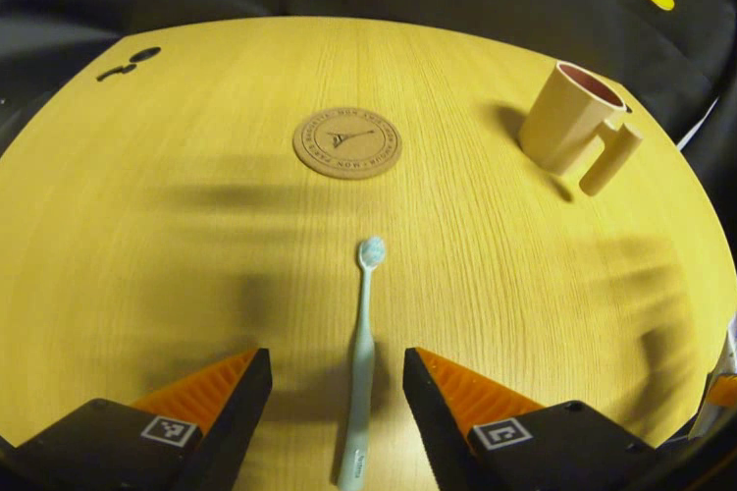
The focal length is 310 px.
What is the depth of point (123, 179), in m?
0.222
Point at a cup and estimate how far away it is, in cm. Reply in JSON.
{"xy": [574, 117], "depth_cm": 20.0}
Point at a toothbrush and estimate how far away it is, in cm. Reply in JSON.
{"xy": [374, 246], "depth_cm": 19.4}
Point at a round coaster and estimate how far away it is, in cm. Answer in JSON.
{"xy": [347, 143], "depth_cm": 25.1}
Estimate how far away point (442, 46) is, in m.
0.400
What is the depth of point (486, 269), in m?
0.191
